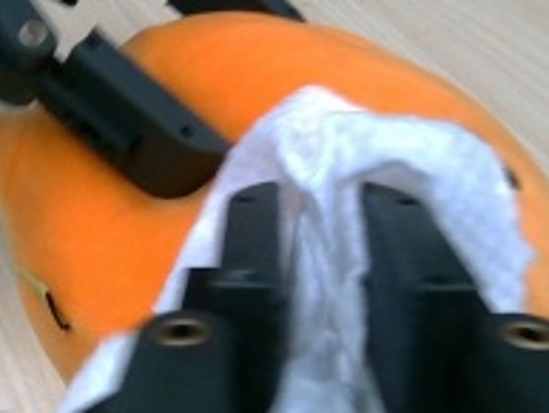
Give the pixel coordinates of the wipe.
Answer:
(339, 152)

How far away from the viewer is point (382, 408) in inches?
3.26

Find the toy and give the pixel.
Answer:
(83, 217)

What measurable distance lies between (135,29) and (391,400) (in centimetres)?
27.1

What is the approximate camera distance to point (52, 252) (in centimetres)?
13.9

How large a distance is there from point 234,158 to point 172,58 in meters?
0.048

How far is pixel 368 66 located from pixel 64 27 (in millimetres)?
214

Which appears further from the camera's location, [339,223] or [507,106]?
[507,106]

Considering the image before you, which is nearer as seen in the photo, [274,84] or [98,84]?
[98,84]

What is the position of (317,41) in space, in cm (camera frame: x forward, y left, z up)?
(15.0, -1.0, 4.0)

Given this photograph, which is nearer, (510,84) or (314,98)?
(314,98)

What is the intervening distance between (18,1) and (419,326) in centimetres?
10.2

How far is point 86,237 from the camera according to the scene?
13.1cm

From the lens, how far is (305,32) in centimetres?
15.3

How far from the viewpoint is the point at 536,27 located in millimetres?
354

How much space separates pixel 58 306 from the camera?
13.0cm

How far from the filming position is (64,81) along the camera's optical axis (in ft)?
0.382

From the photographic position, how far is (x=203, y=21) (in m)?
0.158

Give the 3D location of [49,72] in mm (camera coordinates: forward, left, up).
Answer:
(115, 43, 25)
